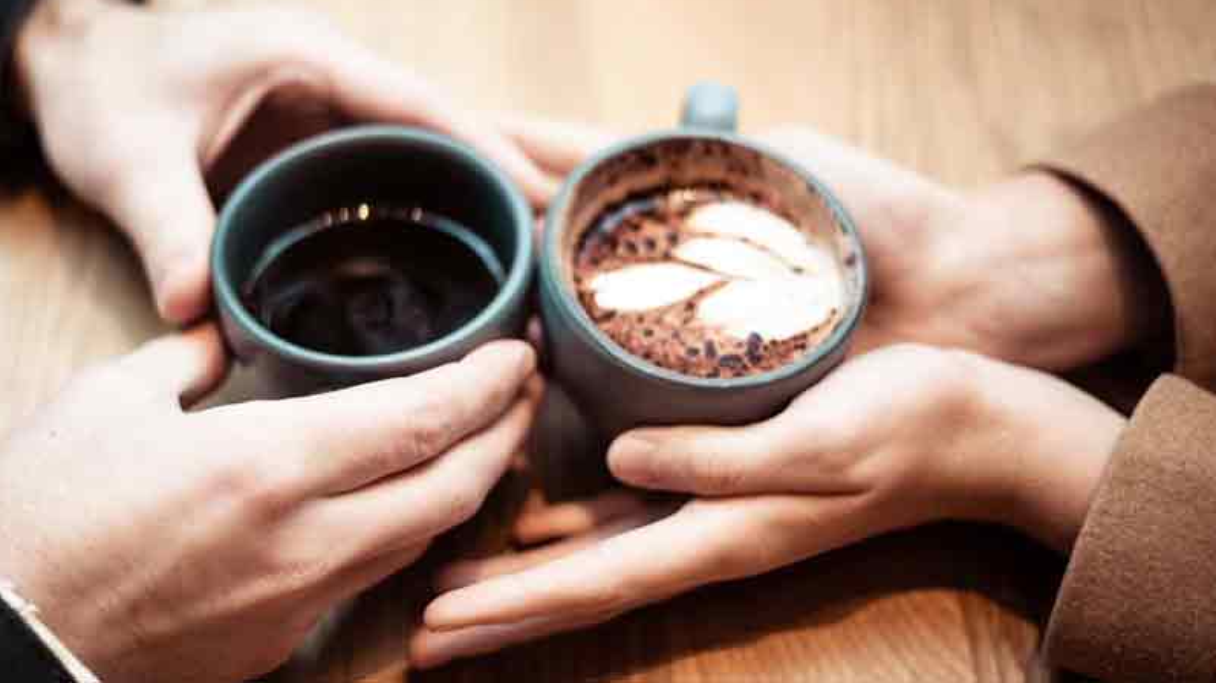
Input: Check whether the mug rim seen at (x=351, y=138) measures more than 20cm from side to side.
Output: no
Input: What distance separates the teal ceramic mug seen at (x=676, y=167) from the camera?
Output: 46cm
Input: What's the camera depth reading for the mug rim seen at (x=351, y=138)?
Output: 44cm
